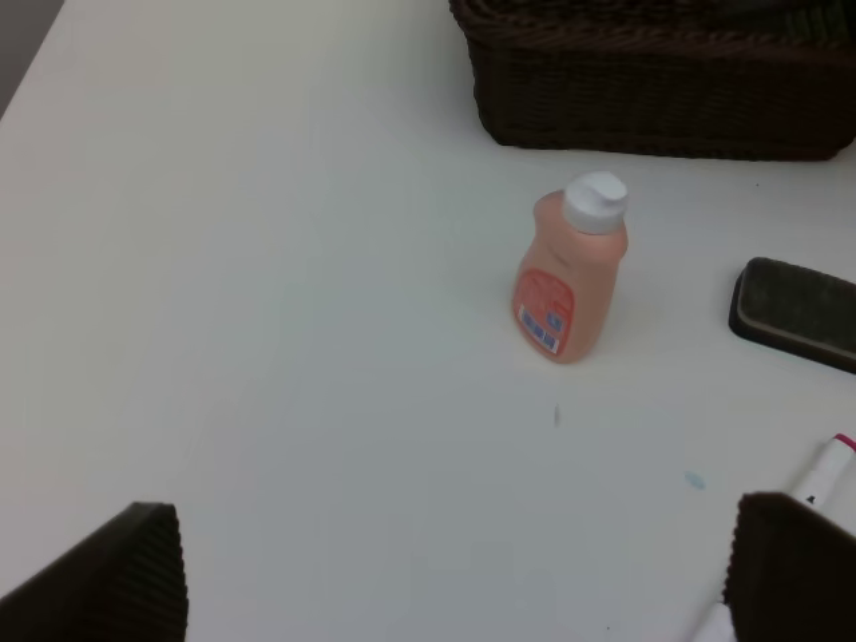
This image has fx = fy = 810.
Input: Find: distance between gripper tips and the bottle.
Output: about 26.8 centimeters
